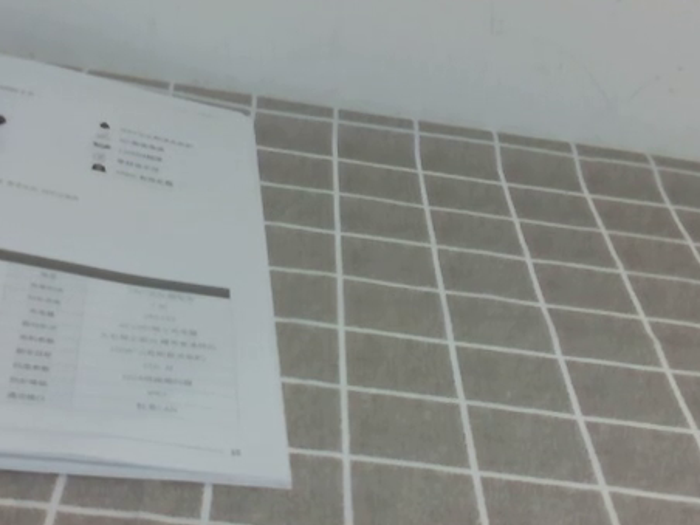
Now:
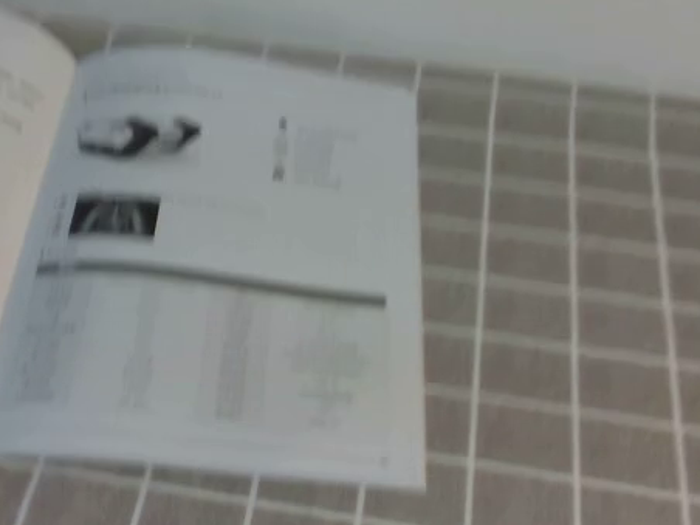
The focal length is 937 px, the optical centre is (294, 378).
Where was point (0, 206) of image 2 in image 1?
out of view
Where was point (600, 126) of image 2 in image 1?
[445, 155]
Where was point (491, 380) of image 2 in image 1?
[360, 373]
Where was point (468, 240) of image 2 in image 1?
[320, 245]
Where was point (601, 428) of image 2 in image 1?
[494, 418]
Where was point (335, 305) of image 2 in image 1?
[166, 293]
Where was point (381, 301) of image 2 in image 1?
[224, 292]
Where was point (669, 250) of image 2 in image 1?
[534, 259]
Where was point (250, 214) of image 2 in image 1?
[59, 202]
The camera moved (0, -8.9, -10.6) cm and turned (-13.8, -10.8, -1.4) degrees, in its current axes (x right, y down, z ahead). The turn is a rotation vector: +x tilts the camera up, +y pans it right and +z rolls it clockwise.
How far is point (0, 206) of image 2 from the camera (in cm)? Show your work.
In image 1: out of view, so can't triangulate
Depth by eye ≈ 49.5 cm
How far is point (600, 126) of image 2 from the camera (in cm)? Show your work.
In image 1: (445, 155)
Lens distortion: small
Corrected for the turn = (445, 155) rotated by (13.8, 10.8, 1.4) degrees = (669, -117)
Disparity in y = -117 − 126 = -243 px
Pixels from centre = -117 − 378 = -495 px
Depth = (focal length × move down − pixels from centre × move ahead) ÷ disparity = (937 × (-8.9) − (-495) × (-10.6)) ÷ (-243) = (-8339.3 − 5247) ÷ (-243) = -13586.3 ÷ (-243) = 55.9 cm
